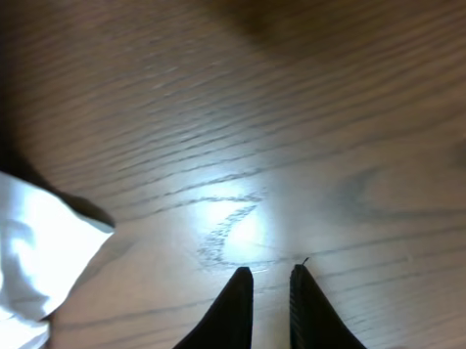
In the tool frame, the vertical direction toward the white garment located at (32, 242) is down.
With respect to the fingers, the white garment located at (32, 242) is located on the left.
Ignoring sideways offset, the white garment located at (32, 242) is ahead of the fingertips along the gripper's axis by 90 mm.
